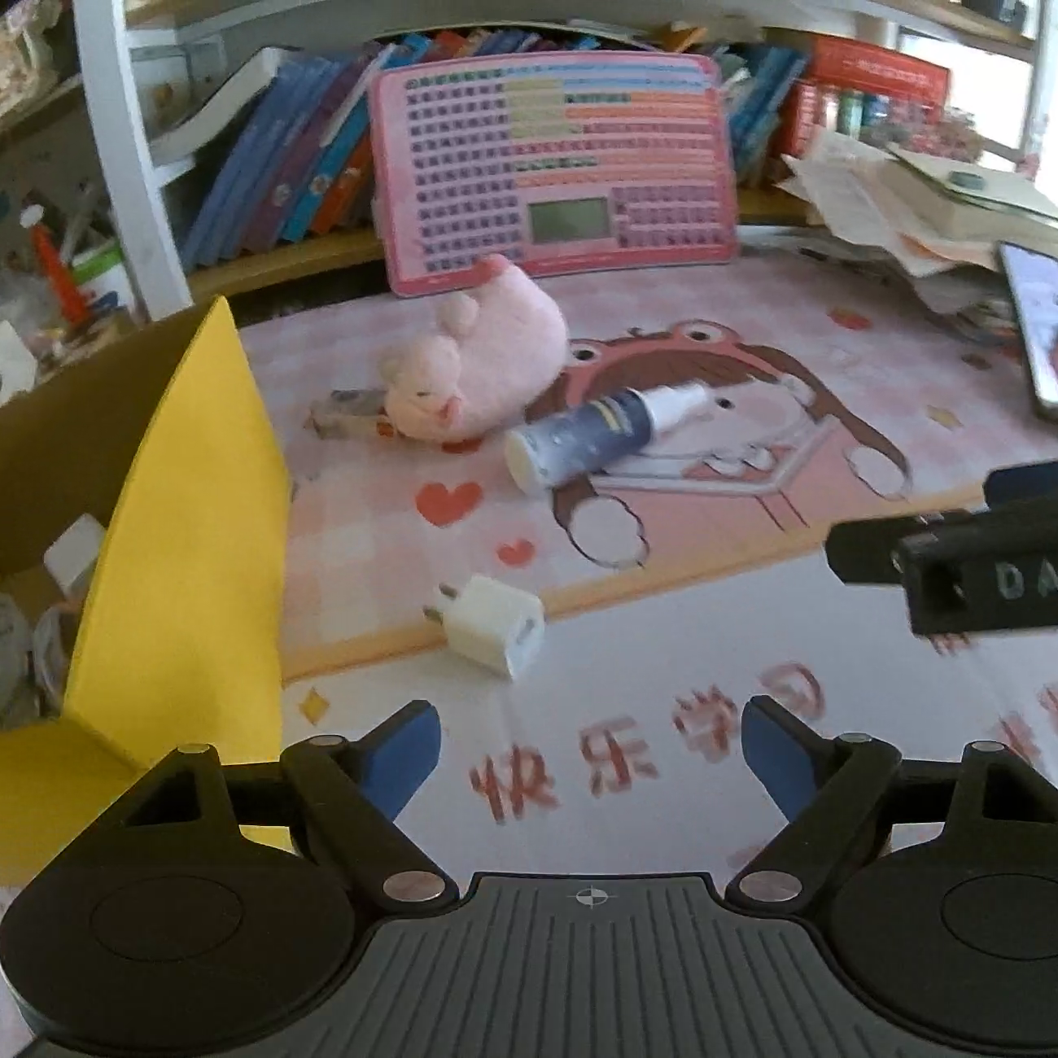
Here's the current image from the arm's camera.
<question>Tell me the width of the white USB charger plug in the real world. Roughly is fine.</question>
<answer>About 3 centimeters.</answer>
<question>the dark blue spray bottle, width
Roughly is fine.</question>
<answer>About 3 centimeters.</answer>
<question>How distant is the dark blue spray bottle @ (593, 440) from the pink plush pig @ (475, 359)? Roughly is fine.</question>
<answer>About 7 centimeters.</answer>
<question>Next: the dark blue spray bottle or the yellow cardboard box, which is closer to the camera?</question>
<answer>The yellow cardboard box.</answer>
